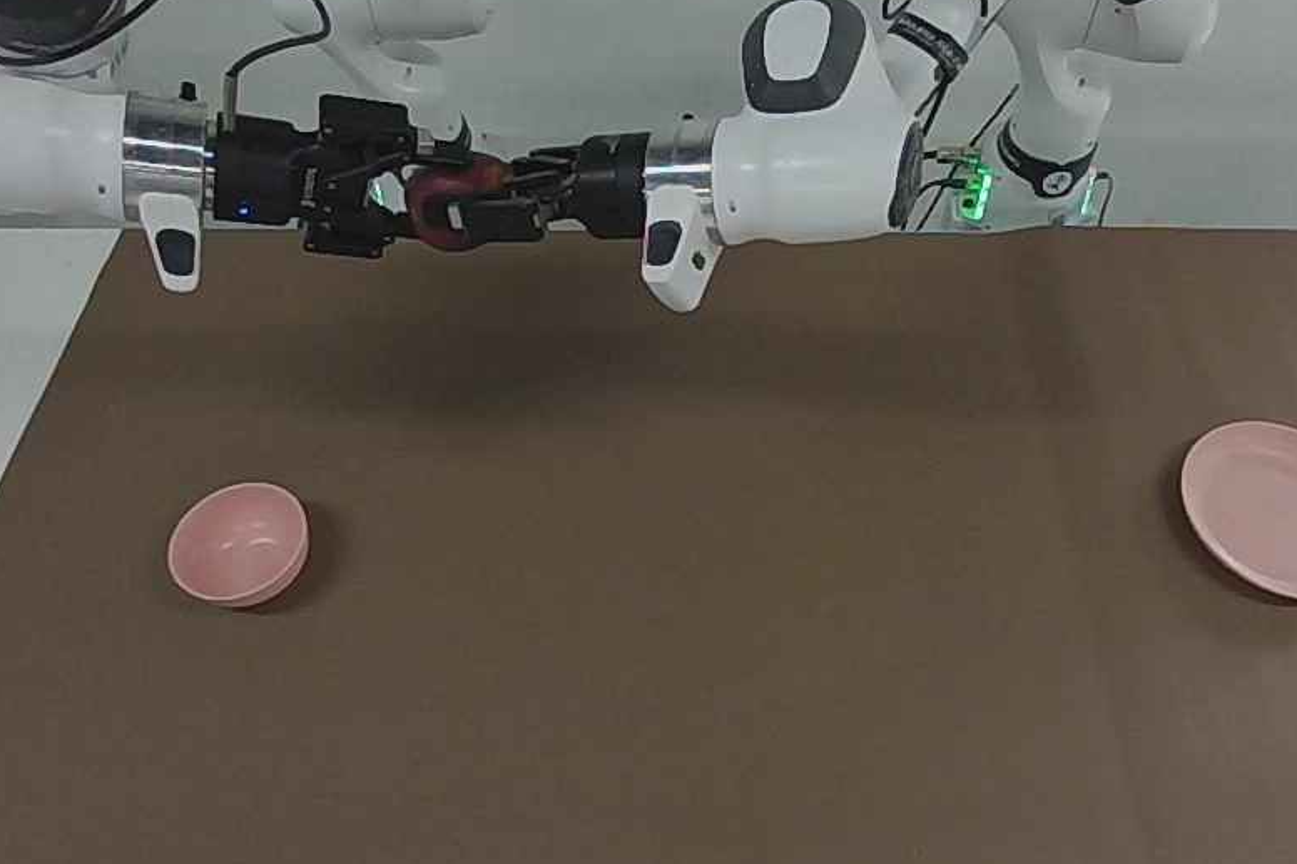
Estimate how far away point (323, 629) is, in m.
0.934
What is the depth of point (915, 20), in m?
0.808
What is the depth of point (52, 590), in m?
0.952
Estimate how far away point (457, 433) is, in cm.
106.9
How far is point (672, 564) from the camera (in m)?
0.979
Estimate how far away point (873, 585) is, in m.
0.969
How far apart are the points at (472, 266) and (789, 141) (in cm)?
63.9
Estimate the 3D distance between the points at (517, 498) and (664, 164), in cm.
44.9
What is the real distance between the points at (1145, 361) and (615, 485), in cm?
59.6
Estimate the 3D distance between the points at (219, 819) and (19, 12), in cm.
61.4
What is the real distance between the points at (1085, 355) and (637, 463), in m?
0.509
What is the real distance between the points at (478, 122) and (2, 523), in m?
1.126
